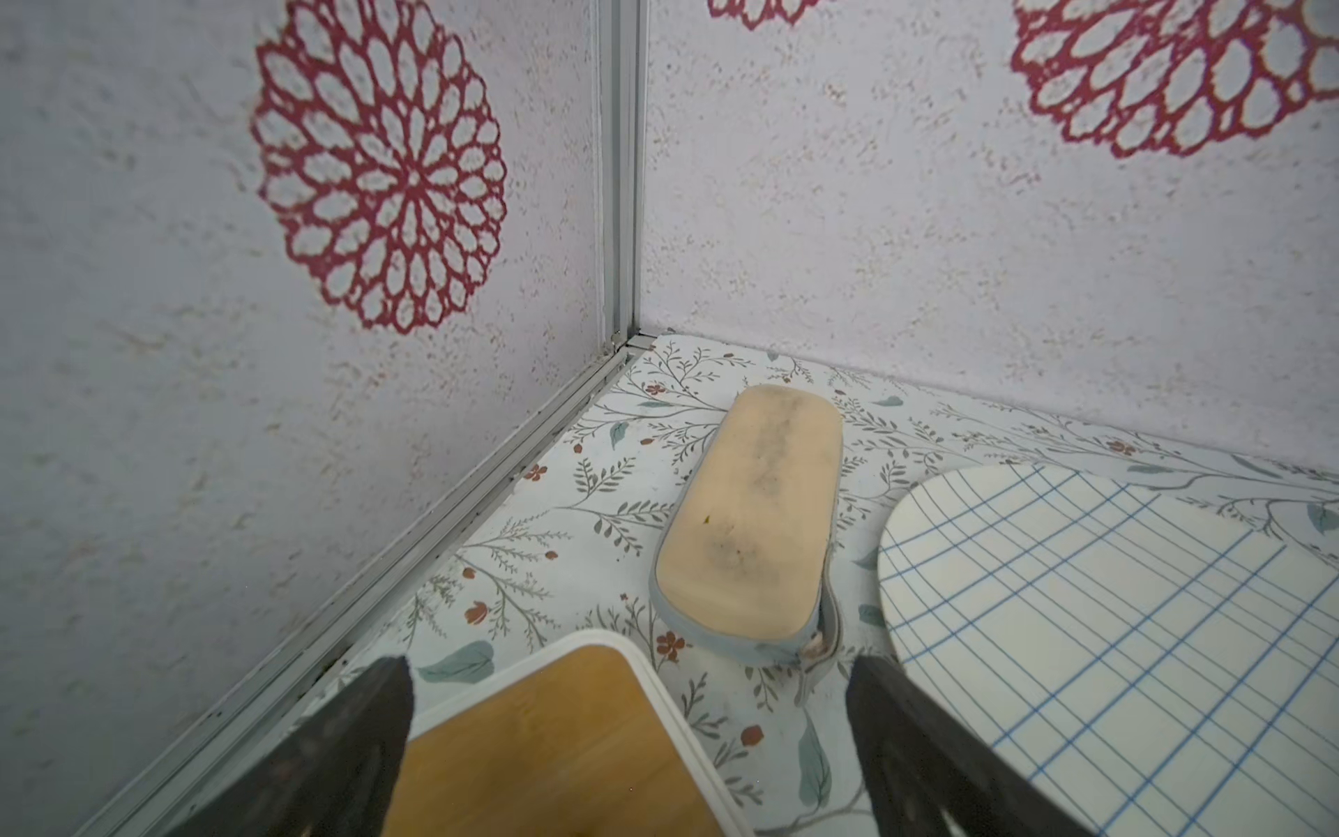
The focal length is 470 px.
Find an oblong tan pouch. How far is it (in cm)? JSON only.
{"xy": [741, 591], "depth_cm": 19.5}
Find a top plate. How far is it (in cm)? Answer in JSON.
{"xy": [1123, 635], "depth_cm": 21.9}
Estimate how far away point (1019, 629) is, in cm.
22.1
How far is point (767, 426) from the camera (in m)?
0.28
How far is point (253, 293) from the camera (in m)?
0.22
